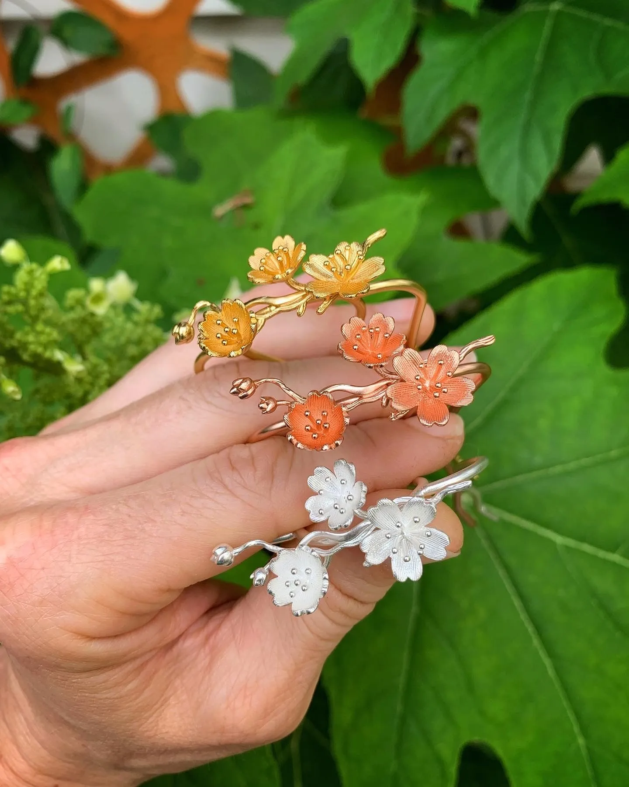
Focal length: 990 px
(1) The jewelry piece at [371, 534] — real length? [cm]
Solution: Roughly 6.5 cm.
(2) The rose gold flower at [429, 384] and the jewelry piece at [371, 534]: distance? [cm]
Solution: They're about 3.7 cm apart.
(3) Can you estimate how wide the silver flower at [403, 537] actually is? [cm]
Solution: Somewhere near 1.9 cm.
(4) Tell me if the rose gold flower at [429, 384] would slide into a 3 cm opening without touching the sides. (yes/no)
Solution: yes
